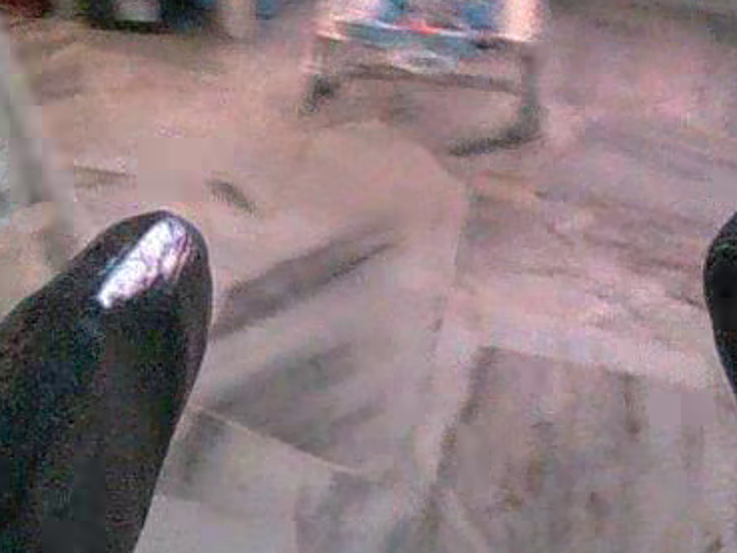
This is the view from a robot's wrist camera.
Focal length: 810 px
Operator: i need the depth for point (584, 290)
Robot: 121.4 centimetres
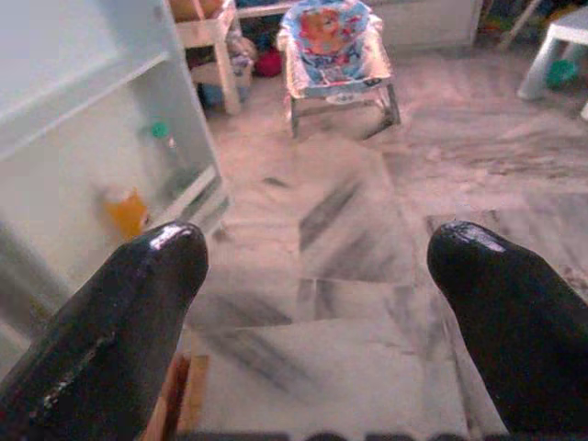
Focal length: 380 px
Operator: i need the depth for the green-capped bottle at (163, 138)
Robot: 67.1 centimetres
